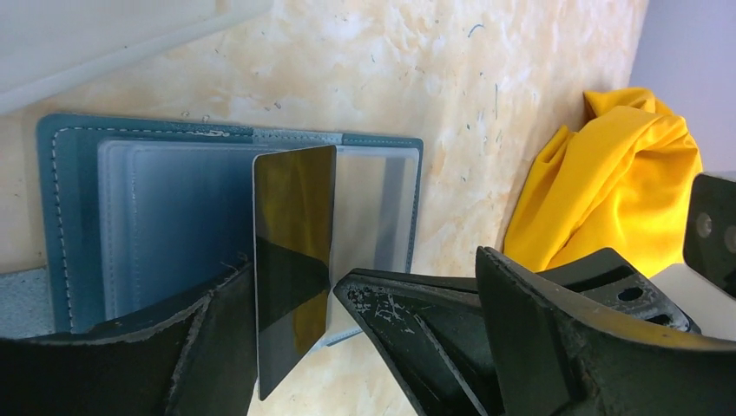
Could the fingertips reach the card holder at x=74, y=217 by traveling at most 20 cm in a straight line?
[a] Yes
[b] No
[a] Yes
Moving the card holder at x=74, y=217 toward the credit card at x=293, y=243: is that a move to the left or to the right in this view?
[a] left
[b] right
[b] right
